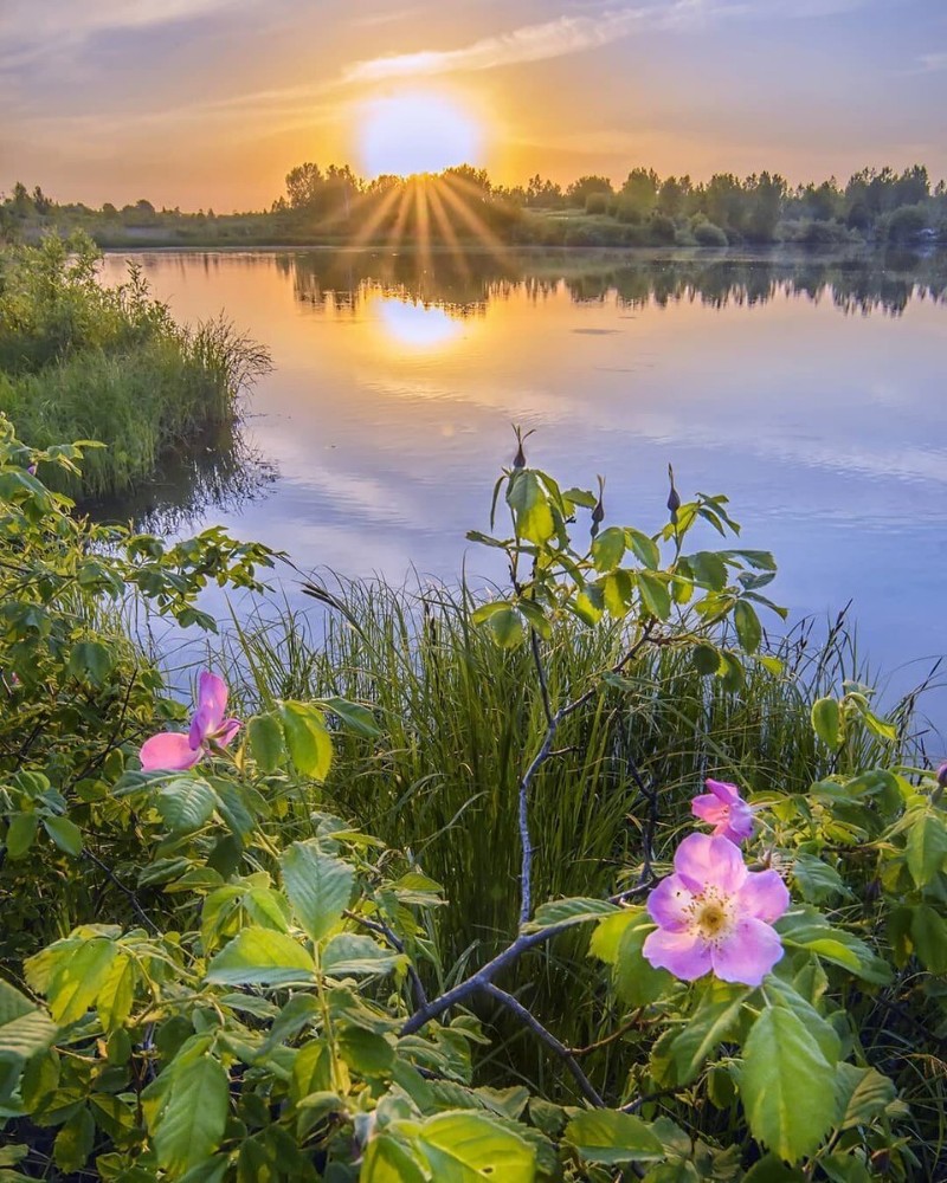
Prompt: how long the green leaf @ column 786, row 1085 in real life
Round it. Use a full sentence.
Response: The length of the green leaf @ column 786, row 1085 is about 5 cm.

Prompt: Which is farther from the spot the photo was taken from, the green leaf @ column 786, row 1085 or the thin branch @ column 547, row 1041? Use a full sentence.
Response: Looking at the green leaf @ column 786, row 1085 and the thin branch @ column 547, row 1041, the one further back is the thin branch.

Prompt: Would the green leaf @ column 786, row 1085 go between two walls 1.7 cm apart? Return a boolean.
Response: false

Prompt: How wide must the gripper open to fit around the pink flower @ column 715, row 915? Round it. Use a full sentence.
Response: The pink flower @ column 715, row 915 is roughly 5 cm across.

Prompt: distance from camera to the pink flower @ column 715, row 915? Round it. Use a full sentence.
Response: The distance between the lens and the pink flower @ column 715, row 915 is 46 cm.

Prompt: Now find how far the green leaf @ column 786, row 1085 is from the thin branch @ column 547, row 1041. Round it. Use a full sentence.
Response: From the thin branch @ column 547, row 1041 to the green leaf @ column 786, row 1085 it is 18 cm.

